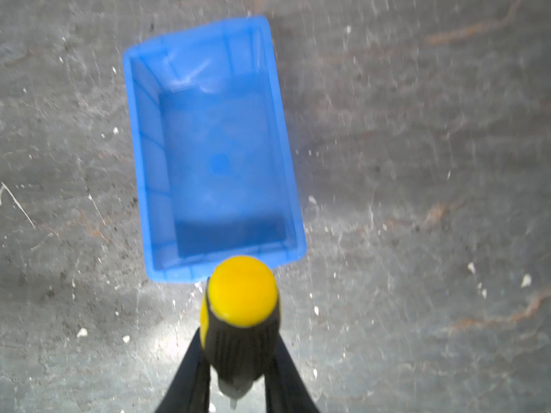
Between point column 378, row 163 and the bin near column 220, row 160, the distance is sixteen centimetres.
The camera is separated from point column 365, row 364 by twenty-four centimetres.
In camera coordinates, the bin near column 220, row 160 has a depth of twenty-four centimetres.
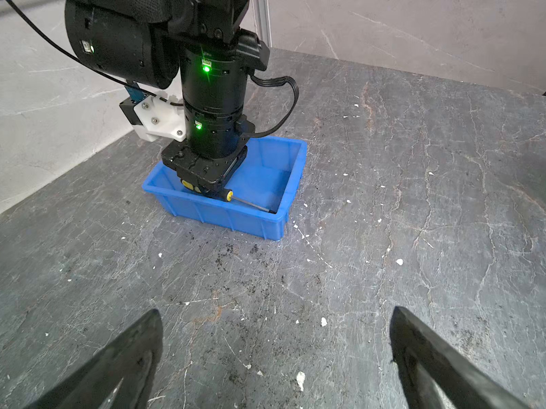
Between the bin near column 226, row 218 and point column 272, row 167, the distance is twelve centimetres.
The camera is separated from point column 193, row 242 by thirty-two centimetres.
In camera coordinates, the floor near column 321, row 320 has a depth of twenty-five centimetres.
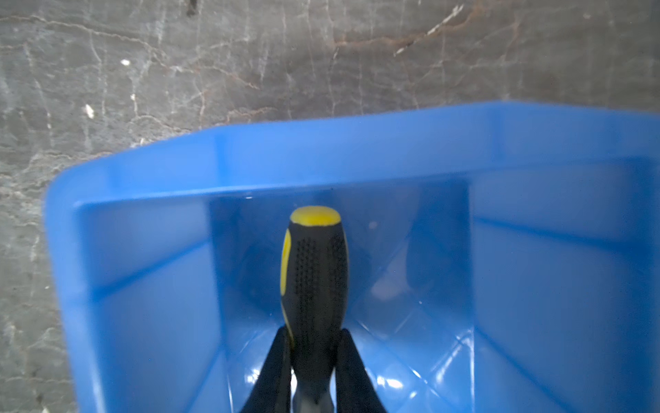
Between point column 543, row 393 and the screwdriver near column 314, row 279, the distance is nine centimetres.
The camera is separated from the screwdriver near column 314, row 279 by seven centimetres.
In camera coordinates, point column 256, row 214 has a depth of ten centimetres.
